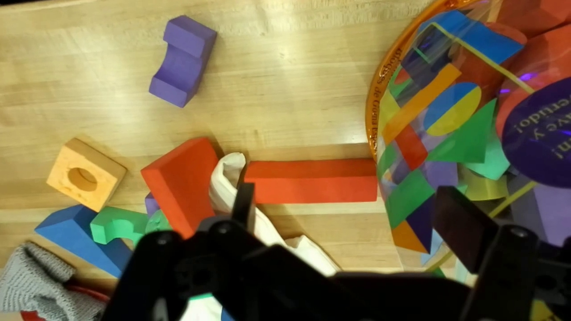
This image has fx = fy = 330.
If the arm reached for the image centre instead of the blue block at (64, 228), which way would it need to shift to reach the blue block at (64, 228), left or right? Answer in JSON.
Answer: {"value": "left"}
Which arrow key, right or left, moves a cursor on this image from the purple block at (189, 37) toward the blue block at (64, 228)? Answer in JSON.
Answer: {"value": "left"}
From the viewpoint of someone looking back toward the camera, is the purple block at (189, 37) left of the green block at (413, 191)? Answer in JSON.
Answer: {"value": "no"}
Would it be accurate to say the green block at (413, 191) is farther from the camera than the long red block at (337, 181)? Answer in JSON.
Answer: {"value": "no"}
